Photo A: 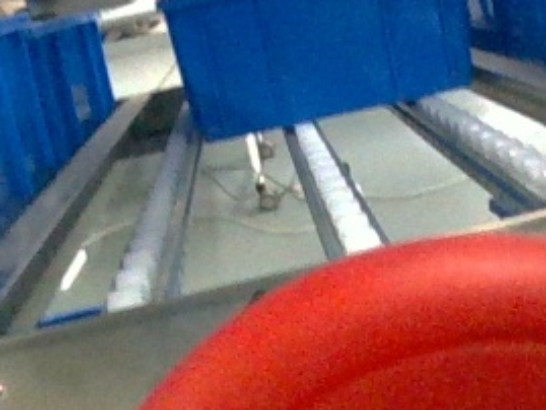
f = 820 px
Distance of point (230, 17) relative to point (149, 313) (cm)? 52.0cm
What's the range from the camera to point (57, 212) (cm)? 68.6cm
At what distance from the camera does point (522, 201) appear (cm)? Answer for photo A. 57.2cm
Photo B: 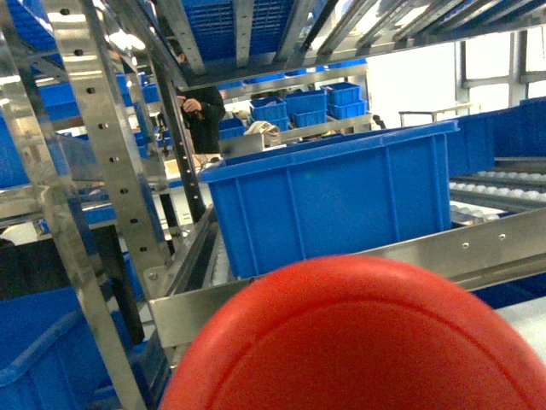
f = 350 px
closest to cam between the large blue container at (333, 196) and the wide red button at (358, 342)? the wide red button
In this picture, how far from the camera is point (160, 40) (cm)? 85.7cm
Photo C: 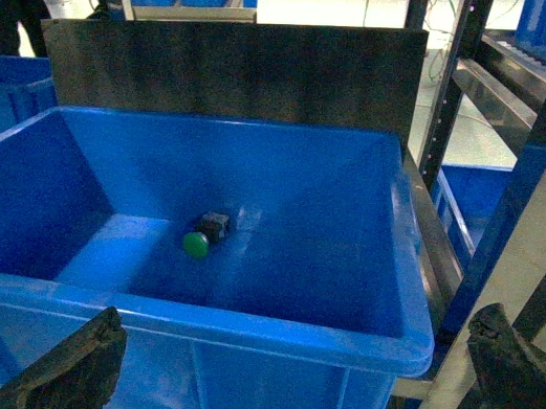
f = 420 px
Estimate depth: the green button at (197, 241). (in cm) 53.9cm
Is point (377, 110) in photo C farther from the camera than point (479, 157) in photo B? no
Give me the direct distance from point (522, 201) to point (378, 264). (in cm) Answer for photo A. 49.2cm
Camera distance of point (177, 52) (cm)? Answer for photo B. 98.1cm
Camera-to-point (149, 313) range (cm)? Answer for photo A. 43.4cm
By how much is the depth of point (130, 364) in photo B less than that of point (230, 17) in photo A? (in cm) 30.7cm
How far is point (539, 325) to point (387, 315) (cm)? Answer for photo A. 2.0cm
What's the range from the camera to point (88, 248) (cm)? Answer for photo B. 52.7cm
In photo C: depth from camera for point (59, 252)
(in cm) 55.7cm
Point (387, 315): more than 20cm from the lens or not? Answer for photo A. no
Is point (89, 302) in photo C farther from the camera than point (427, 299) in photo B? yes
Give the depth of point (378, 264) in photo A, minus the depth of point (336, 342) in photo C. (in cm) -12.8cm
